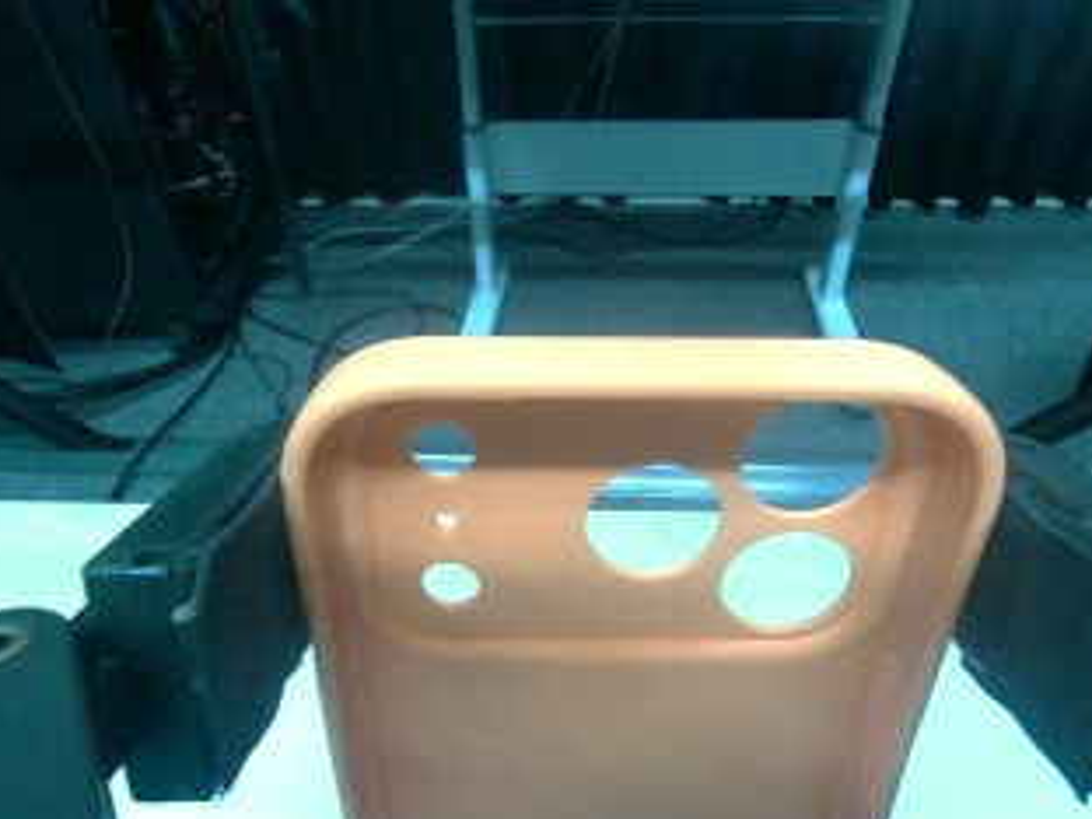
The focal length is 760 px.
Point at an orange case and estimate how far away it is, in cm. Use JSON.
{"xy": [575, 708], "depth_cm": 9.6}
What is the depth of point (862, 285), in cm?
178.5
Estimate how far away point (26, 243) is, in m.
1.262
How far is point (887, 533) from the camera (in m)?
0.087
